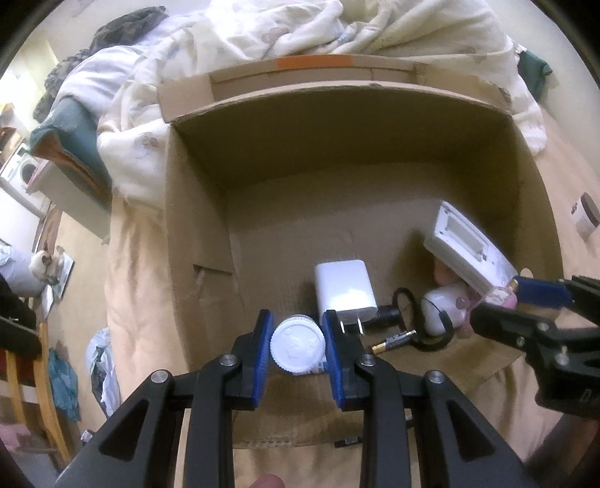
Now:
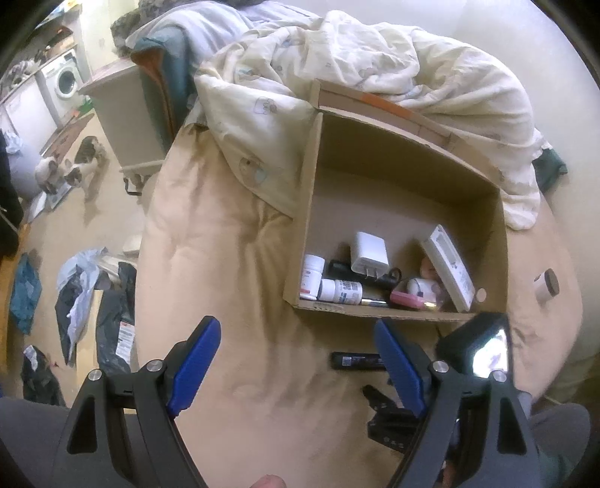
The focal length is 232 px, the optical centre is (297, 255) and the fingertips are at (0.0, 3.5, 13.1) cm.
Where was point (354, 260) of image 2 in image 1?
[320, 315]
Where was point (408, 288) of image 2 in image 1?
[423, 312]
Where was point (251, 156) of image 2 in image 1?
[158, 210]
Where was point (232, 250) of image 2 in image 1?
[176, 336]
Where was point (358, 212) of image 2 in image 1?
[314, 228]
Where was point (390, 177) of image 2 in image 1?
[345, 155]
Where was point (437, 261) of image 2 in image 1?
[454, 260]
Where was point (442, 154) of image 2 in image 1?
[412, 92]
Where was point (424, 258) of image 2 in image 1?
[435, 259]
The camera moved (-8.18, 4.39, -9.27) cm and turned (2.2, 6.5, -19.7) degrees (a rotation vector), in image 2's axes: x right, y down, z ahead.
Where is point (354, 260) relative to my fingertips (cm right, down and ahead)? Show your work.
Match in image 1: (320, 315)
Lens distortion: small
Corrected for the turn = (320, 315) rotated by (-2.2, -6.5, 19.7) degrees = (271, 324)
Shift in x = 271 - 354 = -83 px
Pixels from centre = 271 - 297 = -26 px
Depth = (focal length * move right - pixels from centre * move ahead) / shift = (232 * (-8.18) - (-26) * (-9.27)) / (-83) = (-1897.76 - 241.02) / (-83) = -2138.78 / (-83) = 25.8 cm
Right of the camera = (x - centre x) * depth / focal length = (354 - 297) * 25.8 / 232 = 6.3 cm
Down from the camera = (y - centre y) * depth / focal length = (260 - 255) * 25.8 / 232 = 0.6 cm
From the fingertips = (right, down, depth) - fingertips = (6.3, 0.6, 25.8) - (0.0, 3.5, 13.1) = (6.3, -2.9, 12.7) cm
Between the fingers? no
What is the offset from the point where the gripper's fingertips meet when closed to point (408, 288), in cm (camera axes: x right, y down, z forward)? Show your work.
Match in image 1: (423, 312)
Lens distortion: too large to triangulate
Estimated depth ~ 28.0 cm
Right of the camera ~ 14.7 cm
Down from the camera ~ 4.3 cm
From the fingertips = (right, down, depth) - fingertips = (14.7, 4.3, 28.0) - (0.0, 3.5, 13.1) = (14.7, 0.8, 14.9) cm
Between the fingers? no
